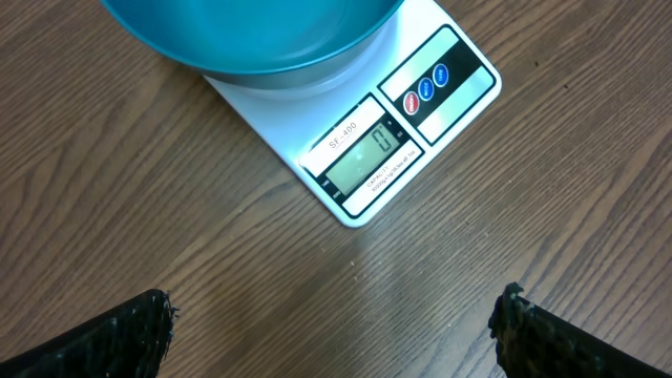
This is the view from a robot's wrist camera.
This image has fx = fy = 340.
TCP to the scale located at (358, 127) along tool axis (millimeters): 152
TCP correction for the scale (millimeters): 14 right / 10 up
